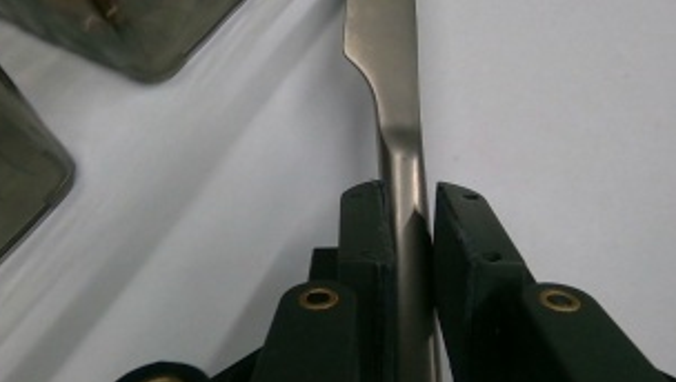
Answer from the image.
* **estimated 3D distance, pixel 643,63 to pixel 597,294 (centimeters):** 9.2
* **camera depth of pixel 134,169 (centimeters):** 14.0
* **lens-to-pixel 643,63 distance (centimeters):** 16.5
